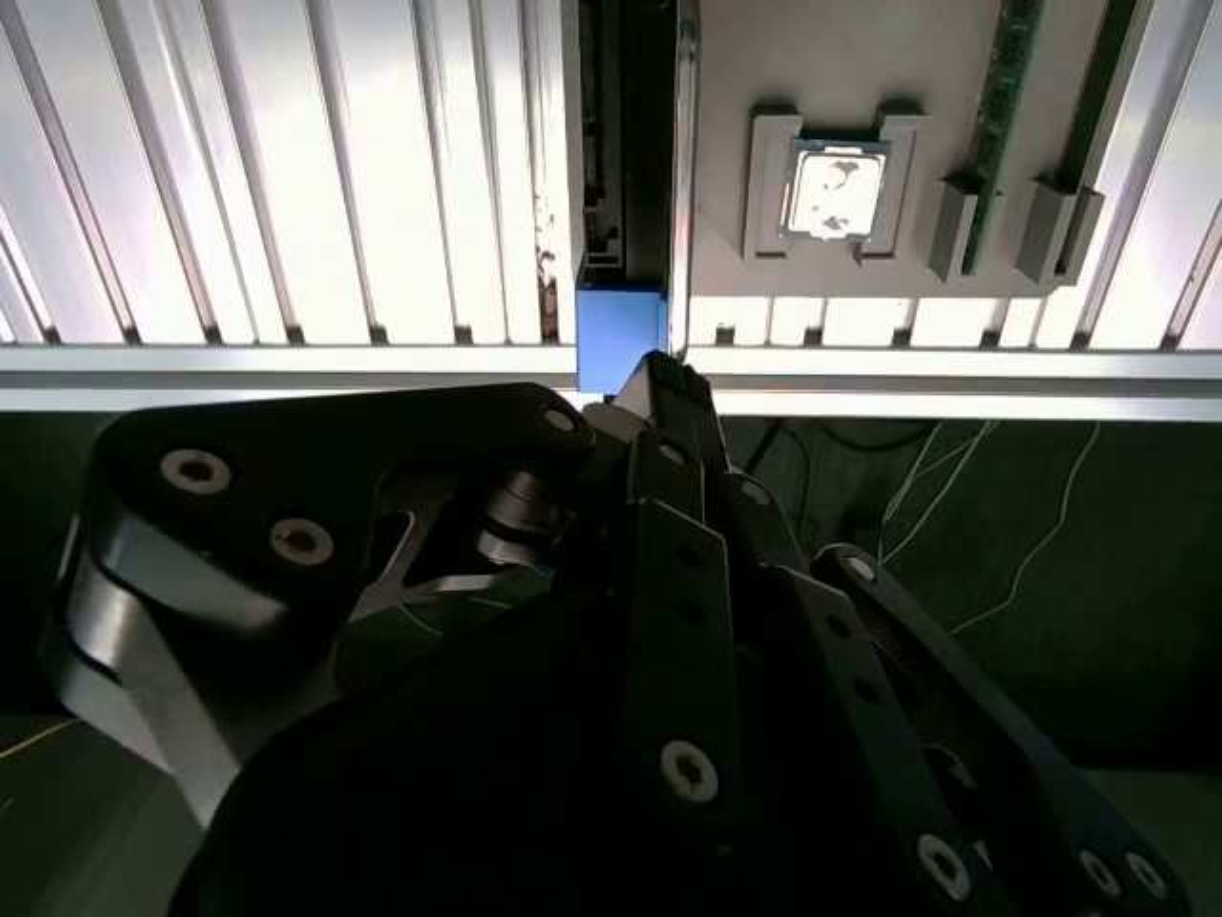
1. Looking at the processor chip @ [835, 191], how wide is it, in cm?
My estimate is 3.5 centimeters.
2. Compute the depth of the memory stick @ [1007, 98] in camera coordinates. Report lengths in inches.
10.3 inches or so.
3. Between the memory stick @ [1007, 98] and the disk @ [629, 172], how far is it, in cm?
About 18.1 centimeters, straight-line.
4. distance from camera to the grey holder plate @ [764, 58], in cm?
Somewhere near 27.4 centimeters.
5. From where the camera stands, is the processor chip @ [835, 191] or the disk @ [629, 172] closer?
The disk is nearer.
